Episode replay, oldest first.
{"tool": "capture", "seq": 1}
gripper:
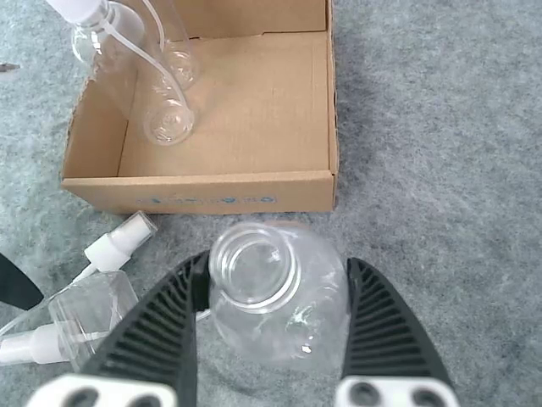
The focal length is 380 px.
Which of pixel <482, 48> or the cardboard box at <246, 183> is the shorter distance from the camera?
cardboard box at <246, 183>
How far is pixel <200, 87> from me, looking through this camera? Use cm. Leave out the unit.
37.9
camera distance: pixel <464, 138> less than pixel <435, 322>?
No
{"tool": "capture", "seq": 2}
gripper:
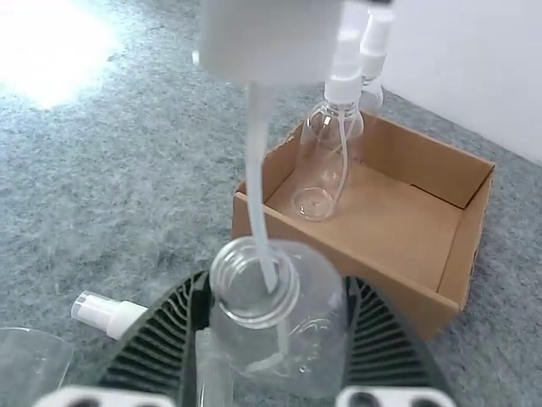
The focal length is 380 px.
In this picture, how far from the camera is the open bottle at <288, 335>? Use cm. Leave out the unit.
12.1
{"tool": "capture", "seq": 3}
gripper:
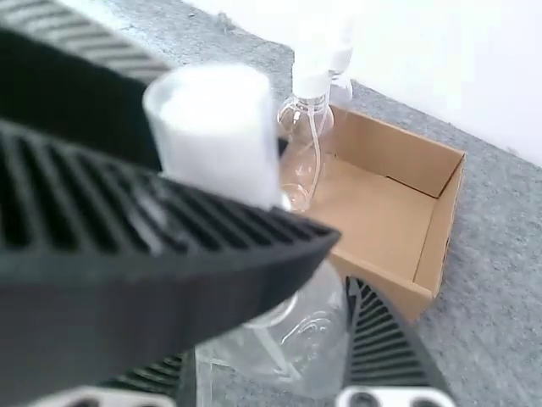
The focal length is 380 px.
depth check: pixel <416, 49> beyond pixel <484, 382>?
Yes
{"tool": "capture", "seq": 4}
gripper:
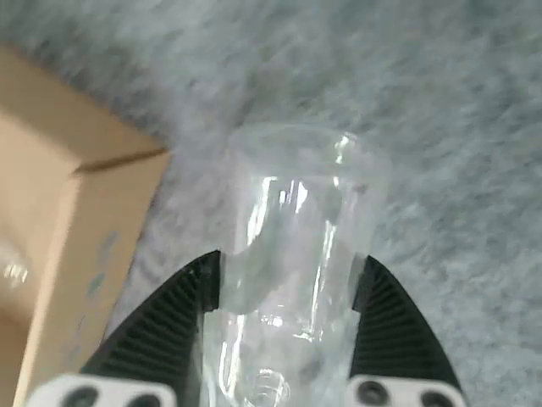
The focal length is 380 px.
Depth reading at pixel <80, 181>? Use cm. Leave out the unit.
12.0
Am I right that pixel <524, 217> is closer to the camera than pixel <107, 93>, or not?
Yes
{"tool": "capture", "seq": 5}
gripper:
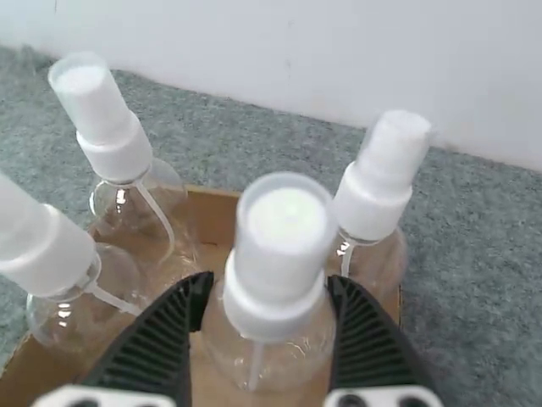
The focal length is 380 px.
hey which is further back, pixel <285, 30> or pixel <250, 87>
pixel <250, 87>
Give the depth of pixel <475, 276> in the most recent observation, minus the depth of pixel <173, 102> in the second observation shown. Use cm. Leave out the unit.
-23.9
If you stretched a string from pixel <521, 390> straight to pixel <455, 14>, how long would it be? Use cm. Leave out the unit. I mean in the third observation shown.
38.7
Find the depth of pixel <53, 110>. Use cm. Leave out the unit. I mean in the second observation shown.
44.2
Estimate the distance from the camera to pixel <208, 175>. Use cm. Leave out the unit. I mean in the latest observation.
30.1
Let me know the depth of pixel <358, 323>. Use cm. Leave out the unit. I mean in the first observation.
10.3
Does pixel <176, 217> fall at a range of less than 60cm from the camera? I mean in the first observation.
Yes
